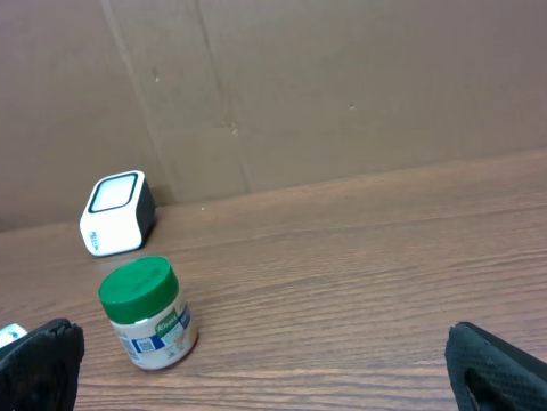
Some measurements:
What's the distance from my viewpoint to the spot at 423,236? Approximately 42.7 cm.
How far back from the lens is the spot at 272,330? Approximately 35.0 cm.
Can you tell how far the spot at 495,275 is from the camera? Approximately 34.7 cm.
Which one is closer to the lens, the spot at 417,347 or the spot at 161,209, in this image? The spot at 417,347.
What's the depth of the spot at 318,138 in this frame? Approximately 59.9 cm.
